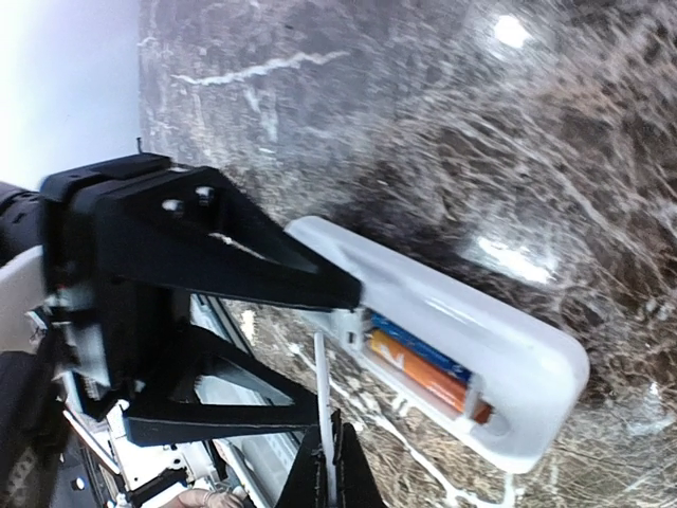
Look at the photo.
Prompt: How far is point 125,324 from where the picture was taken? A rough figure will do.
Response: 11 cm.

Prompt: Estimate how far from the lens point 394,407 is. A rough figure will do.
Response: 16 cm.

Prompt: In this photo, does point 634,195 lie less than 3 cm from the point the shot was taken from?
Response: No.

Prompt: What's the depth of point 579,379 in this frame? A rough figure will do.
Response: 7 cm.

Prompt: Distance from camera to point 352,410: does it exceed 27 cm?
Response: No.

